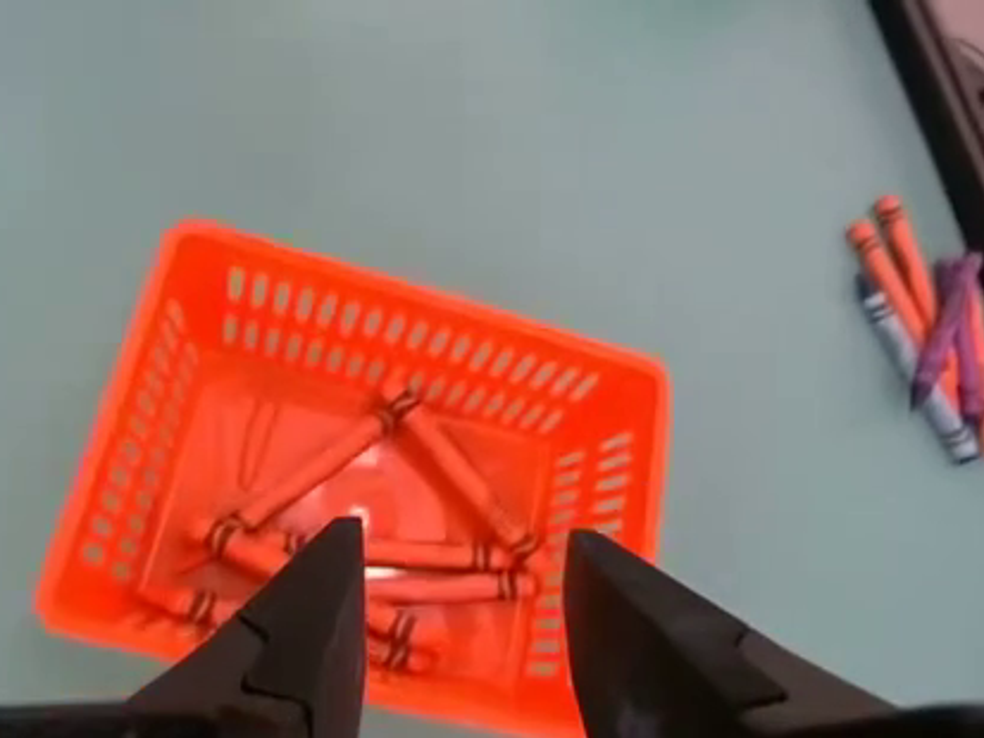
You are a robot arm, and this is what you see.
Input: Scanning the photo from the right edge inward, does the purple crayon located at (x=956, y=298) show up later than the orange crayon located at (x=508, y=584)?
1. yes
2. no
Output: 2
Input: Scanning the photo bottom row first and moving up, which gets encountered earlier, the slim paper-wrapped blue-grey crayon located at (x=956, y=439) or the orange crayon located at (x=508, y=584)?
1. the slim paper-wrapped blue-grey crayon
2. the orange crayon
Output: 2
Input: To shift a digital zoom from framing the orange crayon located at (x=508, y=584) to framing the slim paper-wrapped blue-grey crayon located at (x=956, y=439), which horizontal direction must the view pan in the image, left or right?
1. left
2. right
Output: 2
